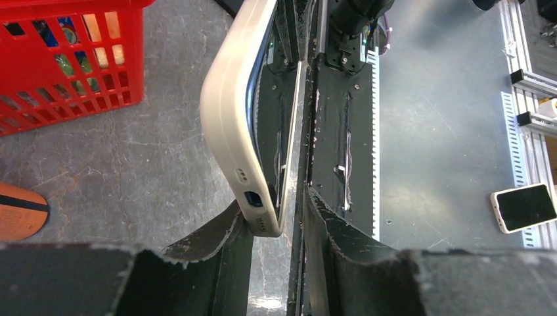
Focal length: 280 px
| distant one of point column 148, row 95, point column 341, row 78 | Point column 341, row 78 |
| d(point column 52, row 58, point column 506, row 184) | 764 millimeters |
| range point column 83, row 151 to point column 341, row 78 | 425 millimeters |
